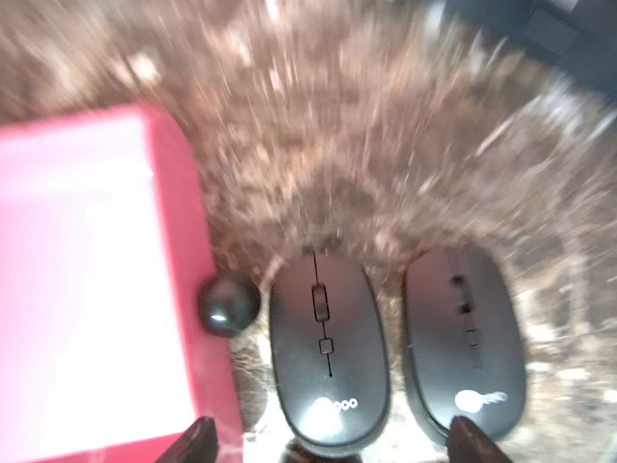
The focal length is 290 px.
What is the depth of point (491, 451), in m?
0.077
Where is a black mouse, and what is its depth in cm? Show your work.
Position in the image: (326, 327)
Endpoints: (272, 362), (385, 348)
Span in the image = sqrt((385 - 272)^2 + (362 - 348)^2) = 114 px
Actual span ≈ 5.5 cm
Distance from the camera = focal length * actual span / span in the image = 290 * 5.5 / 114 = 14.0 cm
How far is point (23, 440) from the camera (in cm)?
15.8
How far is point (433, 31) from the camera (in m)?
0.162
